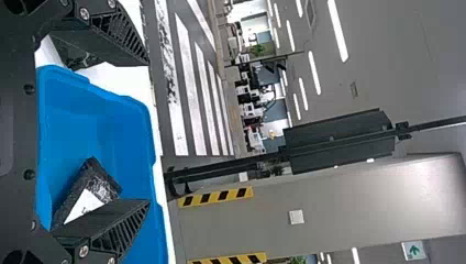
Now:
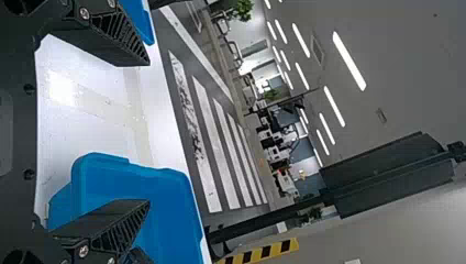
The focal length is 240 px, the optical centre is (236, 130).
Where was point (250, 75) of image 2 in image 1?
[238, 24]
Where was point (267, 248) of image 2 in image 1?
[225, 192]
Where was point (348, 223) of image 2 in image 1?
[300, 180]
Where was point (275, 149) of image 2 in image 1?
[250, 105]
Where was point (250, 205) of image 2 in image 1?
[216, 154]
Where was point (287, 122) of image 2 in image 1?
[267, 81]
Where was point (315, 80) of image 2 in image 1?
[302, 43]
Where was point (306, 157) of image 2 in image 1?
[278, 119]
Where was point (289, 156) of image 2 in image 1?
[263, 115]
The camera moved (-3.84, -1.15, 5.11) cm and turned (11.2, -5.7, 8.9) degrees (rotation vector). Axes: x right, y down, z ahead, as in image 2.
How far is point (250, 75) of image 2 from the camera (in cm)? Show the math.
Same point in image 1: (238, 24)
Lens distortion: small
Corrected for the turn = (238, 24) rotated by (-11.2, 5.7, -8.9) degrees = (249, 75)
Disparity in x = 249 - 250 = -1 px, too small to triangulate
Depth by eye ≈ 806.9 cm
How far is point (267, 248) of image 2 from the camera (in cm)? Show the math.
Same point in image 1: (225, 192)
Lens distortion: small
Corrected for the turn = (225, 192) rotated by (-11.2, 5.7, -8.9) degrees = (263, 245)
Disparity in x = 263 - 267 = -4 px, too small to triangulate
Depth by eye ≈ 219.2 cm
